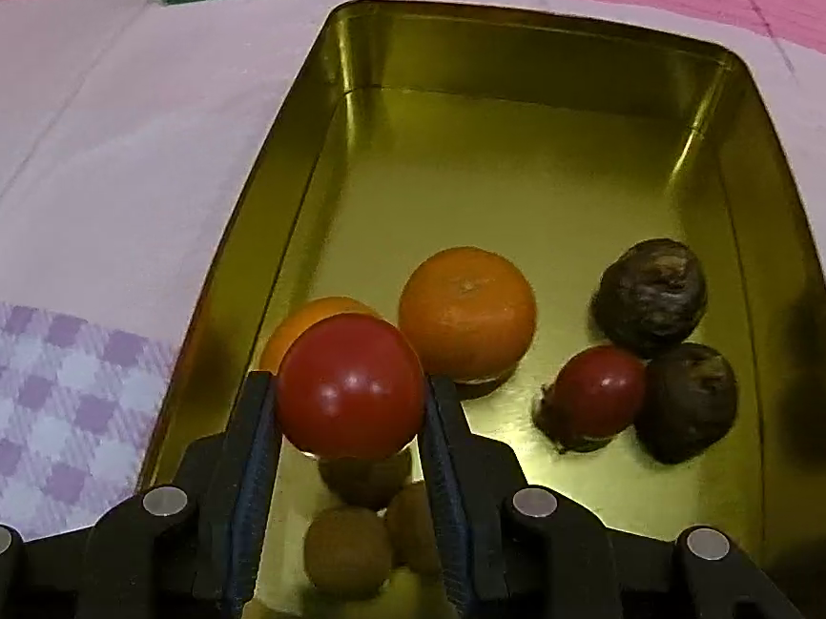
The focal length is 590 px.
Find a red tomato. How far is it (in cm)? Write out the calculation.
Position in the image: (351, 376)
Endpoints: (276, 386), (423, 386)
Apparent span = 423 - 276 = 147 px
Actual span ≈ 2.8 cm
Depth = focal length * actual span / apparent span = 590 * 2.8 / 147 = 11.2 cm
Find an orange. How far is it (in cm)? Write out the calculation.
Position in the image: (467, 307)
Endpoints: (400, 295), (533, 333)
Apparent span = sqrt((533 - 400)^2 + (333 - 295)^2) = 138 px
Actual span ≈ 4.0 cm
Depth = focal length * actual span / apparent span = 590 * 4.0 / 138 = 17.1 cm
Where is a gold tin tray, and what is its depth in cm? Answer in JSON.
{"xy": [542, 139], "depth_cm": 23.7}
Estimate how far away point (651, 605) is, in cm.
6.2
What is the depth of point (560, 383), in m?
0.16
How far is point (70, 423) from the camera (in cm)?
17.9
